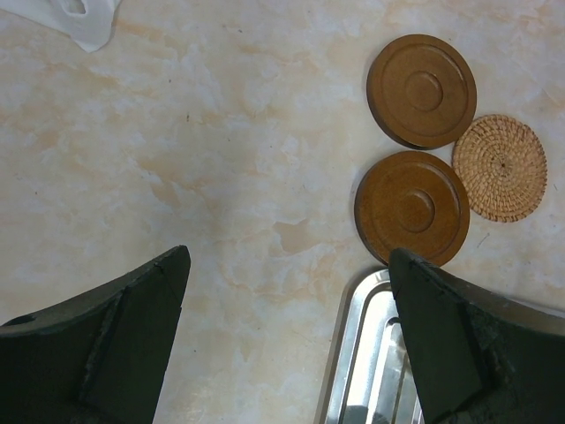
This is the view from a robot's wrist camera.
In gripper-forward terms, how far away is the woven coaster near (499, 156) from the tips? ~18.0 centimeters
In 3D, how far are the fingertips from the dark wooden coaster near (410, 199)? ~20.0 centimeters
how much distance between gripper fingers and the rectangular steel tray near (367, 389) ~20.8 centimeters
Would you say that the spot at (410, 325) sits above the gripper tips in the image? no
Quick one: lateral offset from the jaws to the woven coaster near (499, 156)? 20.6 centimeters to the right
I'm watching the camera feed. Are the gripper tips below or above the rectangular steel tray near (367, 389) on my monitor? above
